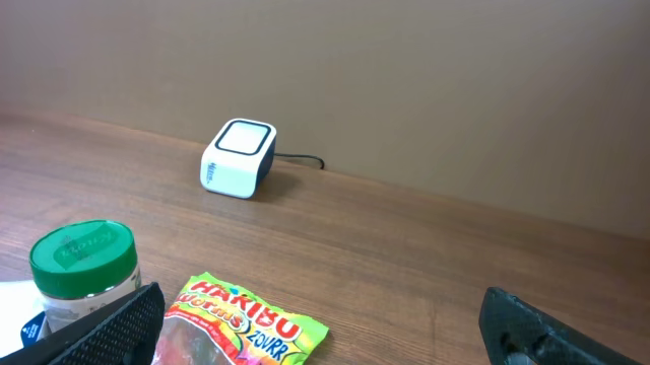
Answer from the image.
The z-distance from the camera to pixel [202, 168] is 49.9 cm.
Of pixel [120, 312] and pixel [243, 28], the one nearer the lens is pixel [120, 312].
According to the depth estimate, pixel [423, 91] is 55.5 cm from the camera.
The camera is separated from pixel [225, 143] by 51.4 cm.
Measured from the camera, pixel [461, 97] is 54.6 cm away.
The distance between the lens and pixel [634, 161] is 53.0 cm.
